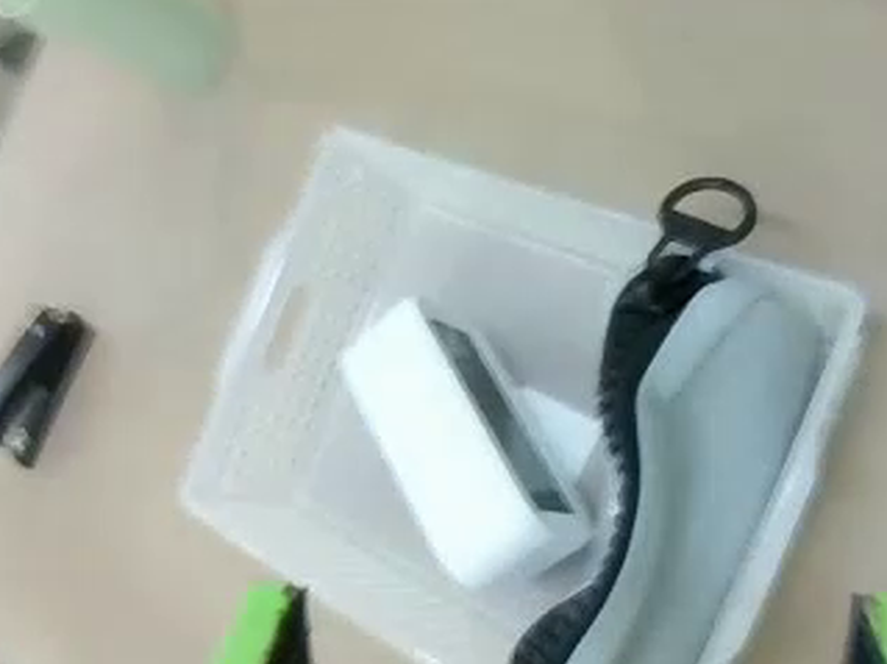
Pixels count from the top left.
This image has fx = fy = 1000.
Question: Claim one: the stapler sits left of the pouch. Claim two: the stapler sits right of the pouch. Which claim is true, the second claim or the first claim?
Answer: the first claim

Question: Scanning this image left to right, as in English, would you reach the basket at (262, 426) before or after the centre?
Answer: before

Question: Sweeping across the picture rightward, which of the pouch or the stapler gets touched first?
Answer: the stapler

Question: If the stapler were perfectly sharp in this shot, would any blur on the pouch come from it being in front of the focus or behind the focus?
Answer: in front of the focus

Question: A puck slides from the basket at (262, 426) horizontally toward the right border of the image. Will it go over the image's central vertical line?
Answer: yes

